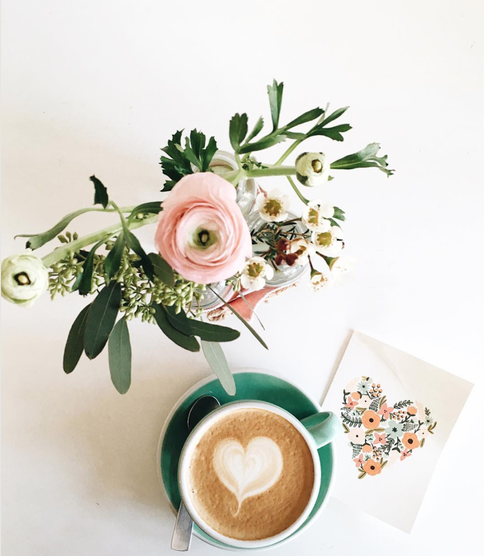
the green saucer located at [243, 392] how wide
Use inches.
6 in.

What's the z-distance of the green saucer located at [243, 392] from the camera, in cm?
61 cm.

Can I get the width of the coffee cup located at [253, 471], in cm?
11 cm.

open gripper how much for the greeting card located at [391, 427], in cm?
11 cm.

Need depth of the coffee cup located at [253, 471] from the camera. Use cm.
59 cm.

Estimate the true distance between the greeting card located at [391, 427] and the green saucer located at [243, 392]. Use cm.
13 cm.

